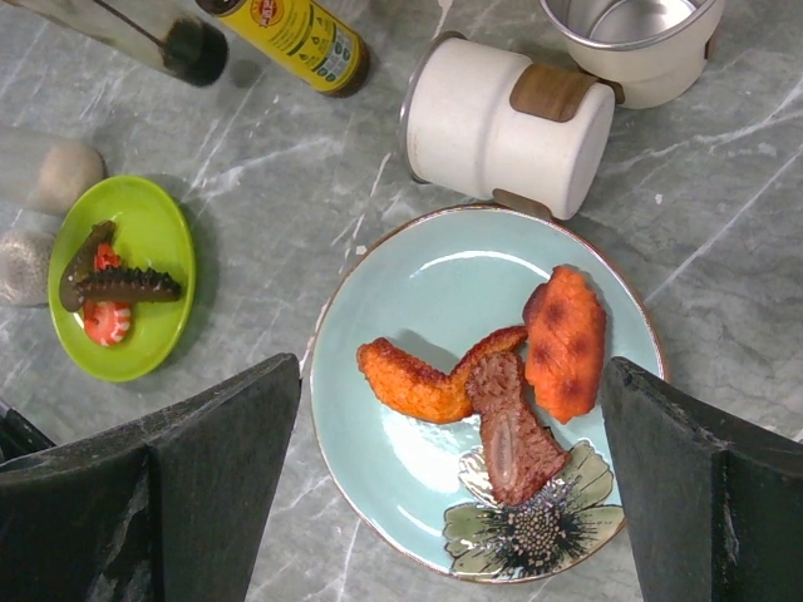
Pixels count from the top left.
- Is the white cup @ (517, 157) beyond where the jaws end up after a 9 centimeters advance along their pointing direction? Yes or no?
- Yes.
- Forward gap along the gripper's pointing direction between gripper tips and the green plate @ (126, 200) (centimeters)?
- 23.7 centimeters.
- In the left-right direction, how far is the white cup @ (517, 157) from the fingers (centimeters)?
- Right 2.6 centimeters.
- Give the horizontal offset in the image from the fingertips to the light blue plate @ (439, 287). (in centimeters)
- Left 1.2 centimeters.
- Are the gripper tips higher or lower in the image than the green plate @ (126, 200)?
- Lower.
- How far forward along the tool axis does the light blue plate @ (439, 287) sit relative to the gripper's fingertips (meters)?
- 0.123 meters.
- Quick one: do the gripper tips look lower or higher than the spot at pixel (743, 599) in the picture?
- Higher.
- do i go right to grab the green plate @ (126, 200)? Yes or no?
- No.
